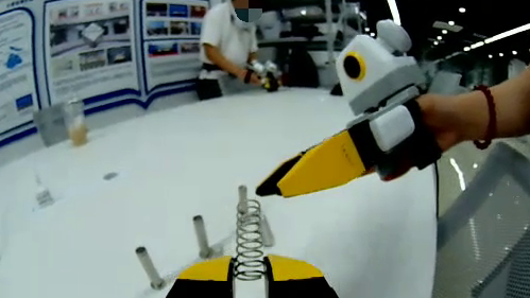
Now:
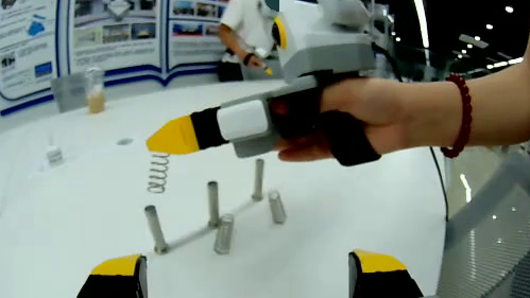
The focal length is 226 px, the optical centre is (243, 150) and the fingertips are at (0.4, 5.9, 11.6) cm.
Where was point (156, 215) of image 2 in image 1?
[148, 256]
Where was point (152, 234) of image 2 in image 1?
[146, 273]
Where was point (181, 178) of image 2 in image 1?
[166, 215]
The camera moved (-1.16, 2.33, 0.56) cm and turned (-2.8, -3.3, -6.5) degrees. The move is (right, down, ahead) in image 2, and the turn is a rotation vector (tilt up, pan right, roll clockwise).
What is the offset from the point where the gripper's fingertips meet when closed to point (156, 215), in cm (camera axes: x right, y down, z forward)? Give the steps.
Same point in image 1: (148, 256)
Lens distortion: too large to triangulate
Depth by eye ≈ 19.2 cm
Right of the camera ≈ -8.0 cm
Down from the camera ≈ 6.1 cm
From the fingertips = (right, down, depth) − fingertips = (-8.0, 6.1, 19.2) − (0.4, 5.9, 11.6) = (-8.4, 0.2, 7.6) cm
Between the fingers? no
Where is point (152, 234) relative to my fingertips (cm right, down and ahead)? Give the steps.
Same point in image 1: (146, 273)
Lens distortion: too large to triangulate
Depth by eye ≈ 19.8 cm
Right of the camera ≈ -8.9 cm
Down from the camera ≈ 8.3 cm
From the fingertips = (right, down, depth) − fingertips = (-8.9, 8.3, 19.8) − (0.4, 5.9, 11.6) = (-9.3, 2.4, 8.2) cm
Between the fingers? no
